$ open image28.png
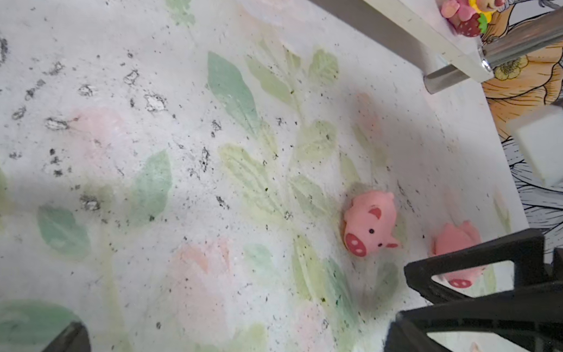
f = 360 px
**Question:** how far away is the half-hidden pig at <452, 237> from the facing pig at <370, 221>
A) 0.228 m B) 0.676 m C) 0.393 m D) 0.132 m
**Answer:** D

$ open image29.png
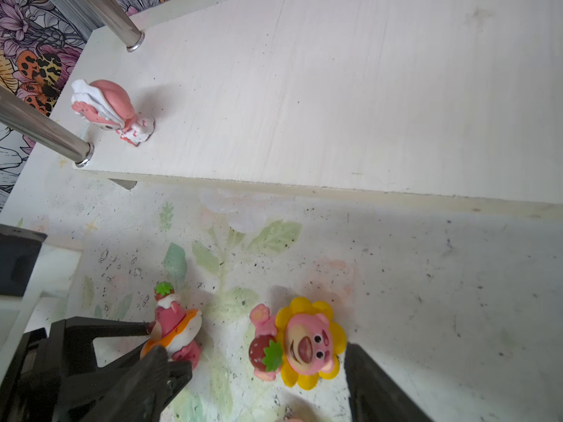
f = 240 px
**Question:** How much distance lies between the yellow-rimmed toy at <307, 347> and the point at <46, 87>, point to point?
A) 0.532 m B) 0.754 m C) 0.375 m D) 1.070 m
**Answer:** B

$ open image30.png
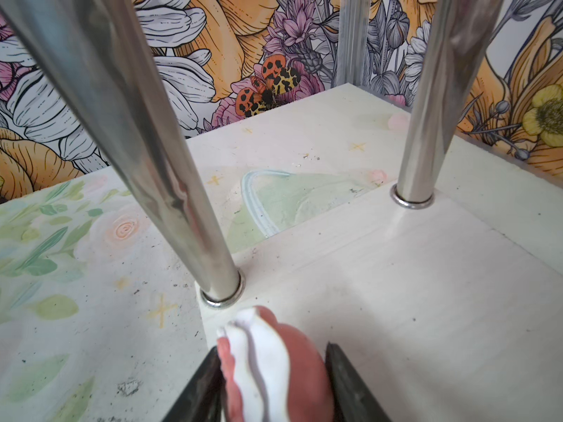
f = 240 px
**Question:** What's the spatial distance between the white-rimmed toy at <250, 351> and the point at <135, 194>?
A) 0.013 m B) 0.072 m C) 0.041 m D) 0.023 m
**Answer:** B

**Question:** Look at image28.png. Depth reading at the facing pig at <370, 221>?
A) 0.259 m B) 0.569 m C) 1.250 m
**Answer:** A

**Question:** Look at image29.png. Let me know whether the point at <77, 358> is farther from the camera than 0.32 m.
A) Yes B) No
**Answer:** B

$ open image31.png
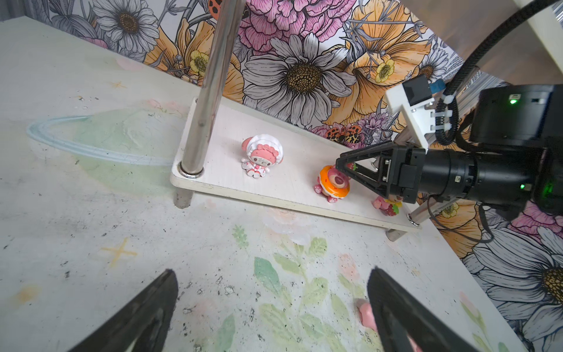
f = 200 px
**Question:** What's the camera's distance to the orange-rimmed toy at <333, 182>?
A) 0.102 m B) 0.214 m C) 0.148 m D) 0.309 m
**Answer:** D

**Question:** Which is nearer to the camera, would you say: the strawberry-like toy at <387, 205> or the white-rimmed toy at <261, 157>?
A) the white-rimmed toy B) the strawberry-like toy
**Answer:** A

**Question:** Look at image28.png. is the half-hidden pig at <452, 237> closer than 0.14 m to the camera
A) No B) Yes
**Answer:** A

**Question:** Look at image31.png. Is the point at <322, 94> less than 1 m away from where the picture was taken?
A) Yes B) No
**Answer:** A

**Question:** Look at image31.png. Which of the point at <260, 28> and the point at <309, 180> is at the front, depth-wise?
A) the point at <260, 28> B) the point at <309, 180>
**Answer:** B

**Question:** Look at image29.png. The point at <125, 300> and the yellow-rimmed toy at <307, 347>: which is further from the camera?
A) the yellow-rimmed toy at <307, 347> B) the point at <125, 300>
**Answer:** B

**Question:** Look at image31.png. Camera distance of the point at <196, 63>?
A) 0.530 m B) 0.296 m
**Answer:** A

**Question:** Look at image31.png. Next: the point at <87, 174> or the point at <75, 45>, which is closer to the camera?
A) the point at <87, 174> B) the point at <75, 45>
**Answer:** A

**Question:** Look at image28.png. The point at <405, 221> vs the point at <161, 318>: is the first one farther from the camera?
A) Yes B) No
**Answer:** A

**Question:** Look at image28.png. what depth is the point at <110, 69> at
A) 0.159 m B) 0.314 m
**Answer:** A

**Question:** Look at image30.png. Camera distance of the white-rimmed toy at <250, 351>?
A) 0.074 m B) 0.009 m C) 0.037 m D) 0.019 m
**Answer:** A

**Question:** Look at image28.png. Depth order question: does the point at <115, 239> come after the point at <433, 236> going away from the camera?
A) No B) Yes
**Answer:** A

